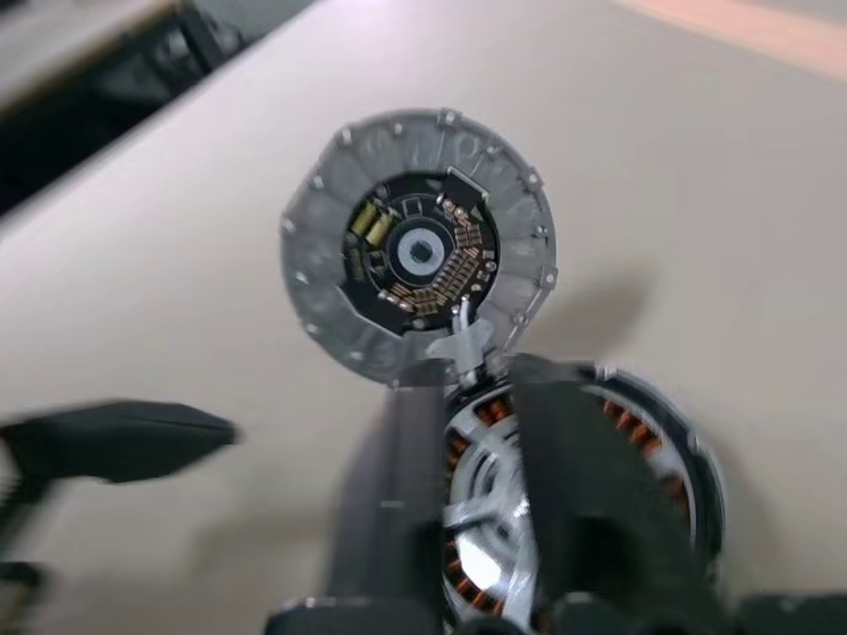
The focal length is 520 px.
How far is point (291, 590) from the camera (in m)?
0.167
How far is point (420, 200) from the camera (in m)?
0.145
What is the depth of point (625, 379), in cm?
13.5
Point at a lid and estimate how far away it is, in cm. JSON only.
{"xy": [418, 214], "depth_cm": 14.5}
